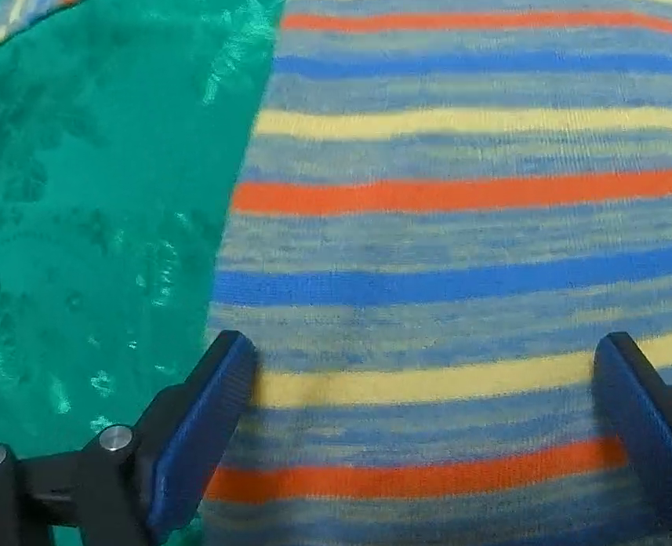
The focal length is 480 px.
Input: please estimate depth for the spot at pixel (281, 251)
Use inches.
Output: 5.4 inches
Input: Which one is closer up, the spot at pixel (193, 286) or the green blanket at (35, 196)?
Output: the spot at pixel (193, 286)
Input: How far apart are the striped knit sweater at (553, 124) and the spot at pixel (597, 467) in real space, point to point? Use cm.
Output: 10.5 centimetres
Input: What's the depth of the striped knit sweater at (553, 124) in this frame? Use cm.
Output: 13.8 centimetres
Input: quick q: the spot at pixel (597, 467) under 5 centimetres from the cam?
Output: nope
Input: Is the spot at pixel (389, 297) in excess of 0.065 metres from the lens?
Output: yep
